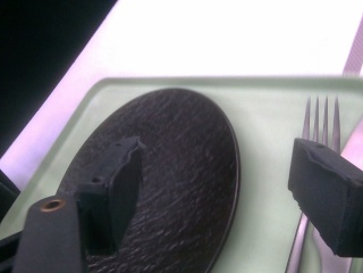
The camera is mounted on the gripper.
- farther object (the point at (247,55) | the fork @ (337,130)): point at (247,55)
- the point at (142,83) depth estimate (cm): 32
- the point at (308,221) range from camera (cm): 14
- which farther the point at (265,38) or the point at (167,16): point at (167,16)
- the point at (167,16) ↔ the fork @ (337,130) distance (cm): 32
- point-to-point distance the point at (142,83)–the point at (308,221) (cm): 25
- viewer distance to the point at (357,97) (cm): 16
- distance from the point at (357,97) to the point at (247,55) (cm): 12
